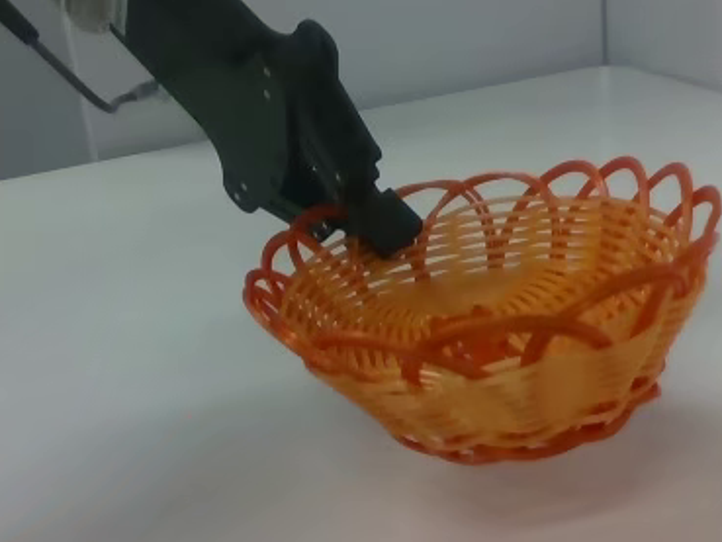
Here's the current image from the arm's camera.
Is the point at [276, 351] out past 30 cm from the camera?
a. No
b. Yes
b. Yes
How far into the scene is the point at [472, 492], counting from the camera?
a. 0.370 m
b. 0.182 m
a. 0.370 m
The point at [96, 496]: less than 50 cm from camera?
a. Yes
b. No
a. Yes
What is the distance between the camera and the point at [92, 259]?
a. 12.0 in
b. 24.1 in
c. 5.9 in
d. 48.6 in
b. 24.1 in
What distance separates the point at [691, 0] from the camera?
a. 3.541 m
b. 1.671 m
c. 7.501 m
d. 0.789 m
d. 0.789 m
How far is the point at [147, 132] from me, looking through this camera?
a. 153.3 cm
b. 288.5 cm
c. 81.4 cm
c. 81.4 cm
